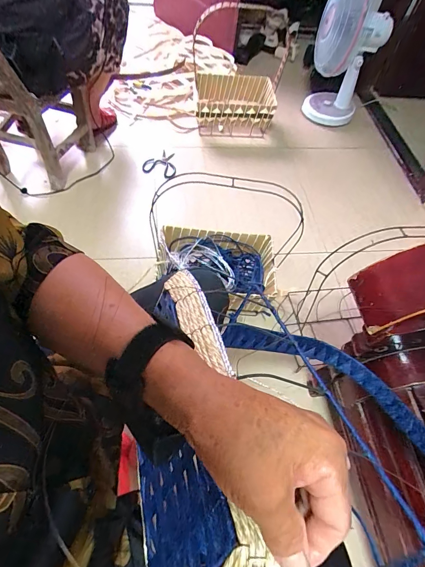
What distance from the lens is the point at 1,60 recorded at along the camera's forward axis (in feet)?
2.866

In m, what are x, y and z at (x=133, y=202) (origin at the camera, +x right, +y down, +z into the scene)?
(-0.339, -0.337, 1.415)

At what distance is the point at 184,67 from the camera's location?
5.357ft

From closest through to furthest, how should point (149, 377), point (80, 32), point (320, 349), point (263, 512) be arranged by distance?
point (263, 512) → point (149, 377) → point (320, 349) → point (80, 32)

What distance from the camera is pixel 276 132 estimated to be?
1.749 metres

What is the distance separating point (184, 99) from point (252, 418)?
65.65 inches

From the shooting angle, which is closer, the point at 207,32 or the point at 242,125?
the point at 242,125

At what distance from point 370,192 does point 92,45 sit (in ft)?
4.313

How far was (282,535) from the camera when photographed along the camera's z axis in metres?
0.157

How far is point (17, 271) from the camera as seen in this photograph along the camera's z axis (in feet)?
0.821

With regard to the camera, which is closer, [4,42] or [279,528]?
[279,528]

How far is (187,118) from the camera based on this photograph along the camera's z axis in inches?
59.98

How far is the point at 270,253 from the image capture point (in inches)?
41.15

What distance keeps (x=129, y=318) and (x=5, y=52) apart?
3.371 ft

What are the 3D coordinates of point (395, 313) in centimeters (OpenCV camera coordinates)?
(27.4, 4.8, 50.1)

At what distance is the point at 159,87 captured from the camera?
1.660m

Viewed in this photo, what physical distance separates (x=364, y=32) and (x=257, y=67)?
2.963ft

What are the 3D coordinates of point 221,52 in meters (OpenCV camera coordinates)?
(0.038, -1.159, 1.784)

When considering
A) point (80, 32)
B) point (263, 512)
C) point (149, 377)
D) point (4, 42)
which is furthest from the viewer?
point (80, 32)

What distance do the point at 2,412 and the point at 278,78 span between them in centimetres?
160.7

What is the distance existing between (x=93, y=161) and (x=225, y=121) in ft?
1.930

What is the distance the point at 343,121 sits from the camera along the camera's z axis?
5.539 ft

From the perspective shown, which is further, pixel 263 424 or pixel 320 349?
pixel 320 349
